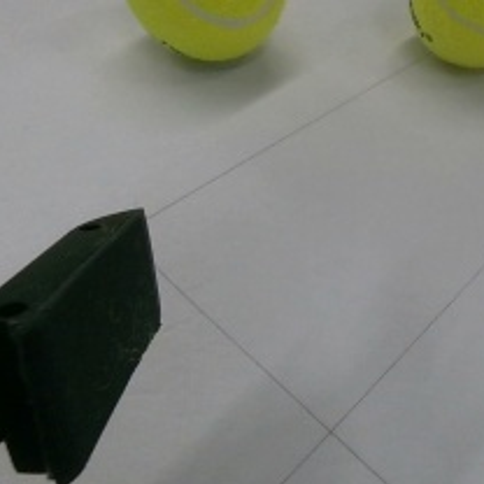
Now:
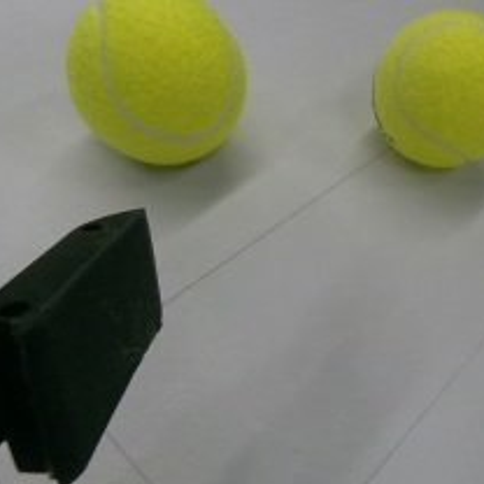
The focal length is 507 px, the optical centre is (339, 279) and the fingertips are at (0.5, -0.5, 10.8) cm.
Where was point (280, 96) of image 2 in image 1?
[318, 11]
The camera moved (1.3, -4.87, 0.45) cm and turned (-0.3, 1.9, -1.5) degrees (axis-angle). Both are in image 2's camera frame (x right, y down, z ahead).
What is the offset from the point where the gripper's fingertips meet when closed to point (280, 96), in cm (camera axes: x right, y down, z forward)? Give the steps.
Same point in image 1: (318, 11)
Lens distortion: small
Corrected for the turn = (318, 11) rotated by (0.3, -1.9, 1.5) degrees = (308, 6)
Parallax in y = 6 - 96 = -90 px
Pixels from centre = 6 - 279 = -273 px
Depth = (focal length · move down - pixels from centre · move ahead) / parallax = (507 · (-4.87) - (-273) · 0.45) / (-90) = (-2469.09 - (-122.85)) / (-90) = -2346.24 / (-90) = 26.1 cm
Right of the camera = (x - centre x) · depth / focal length = (280 - 339) · 26.1 / 507 = -3.0 cm
Down from the camera = (y - centre y) · depth / focal length = (96 - 279) · 26.1 / 507 = -9.4 cm
Offset = (right, down, depth) - fingertips = (-3.0, -9.4, 26.1) - (0.5, -0.5, 10.8) = (-3.5, -8.9, 15.3) cm
If I closed now, would that point be between the fingertips? no
